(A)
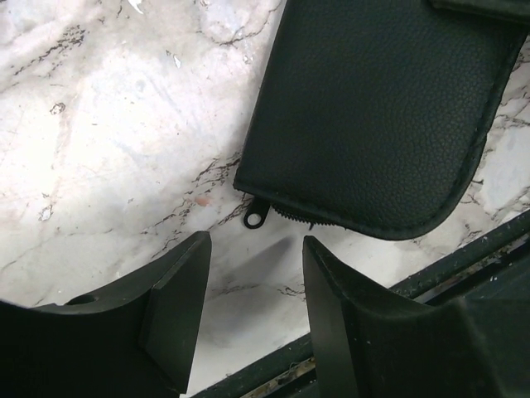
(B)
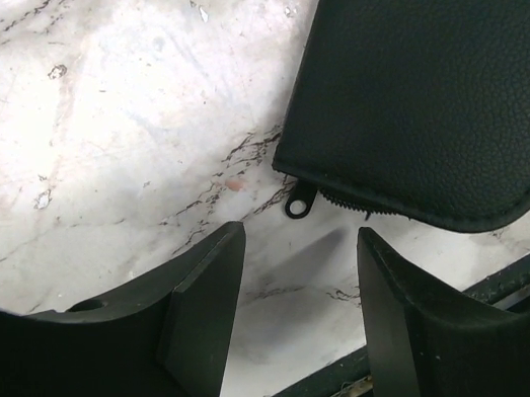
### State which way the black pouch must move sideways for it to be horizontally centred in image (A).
Left

